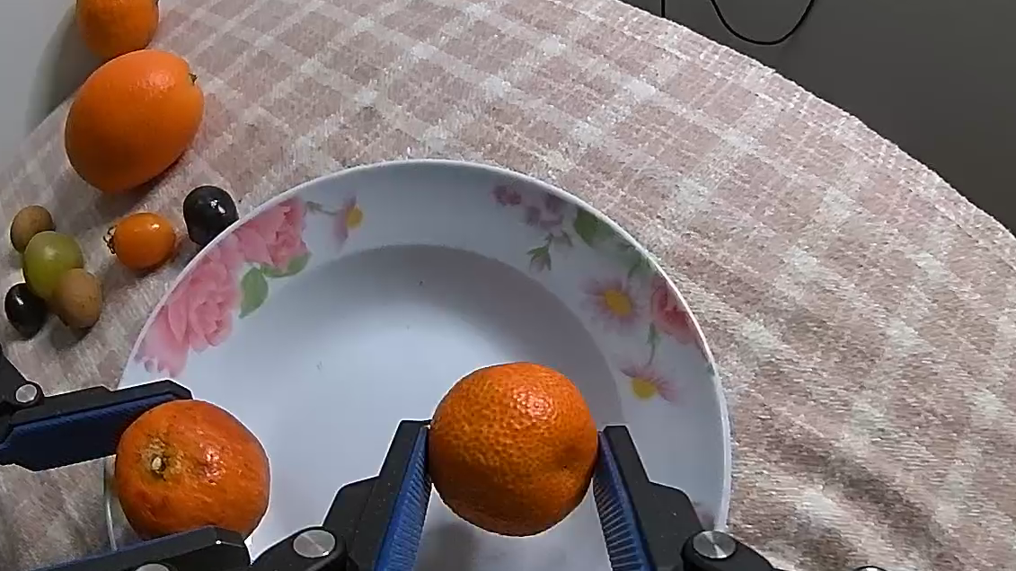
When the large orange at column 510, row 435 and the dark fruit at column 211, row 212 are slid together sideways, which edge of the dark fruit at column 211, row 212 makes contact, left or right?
right

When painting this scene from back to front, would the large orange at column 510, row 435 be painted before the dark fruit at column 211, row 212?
no

